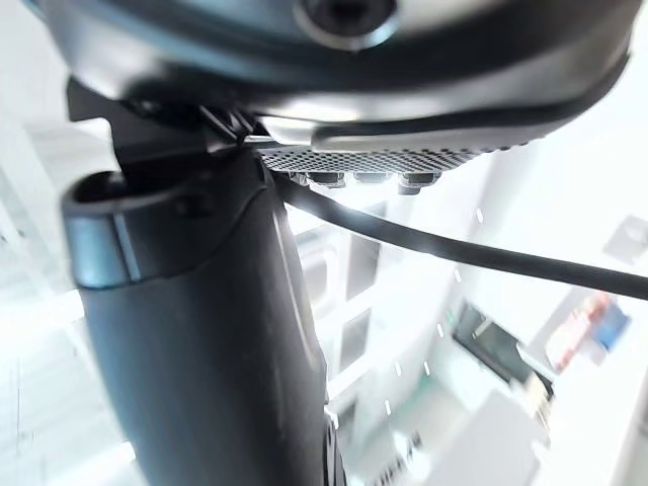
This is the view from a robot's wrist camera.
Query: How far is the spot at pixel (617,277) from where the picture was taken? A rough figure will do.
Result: 9 cm
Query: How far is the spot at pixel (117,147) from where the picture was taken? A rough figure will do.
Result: 5 cm
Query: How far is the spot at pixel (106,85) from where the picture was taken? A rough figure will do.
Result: 5 cm
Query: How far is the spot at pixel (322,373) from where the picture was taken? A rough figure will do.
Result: 9 cm
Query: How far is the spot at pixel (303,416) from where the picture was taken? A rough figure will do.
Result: 7 cm
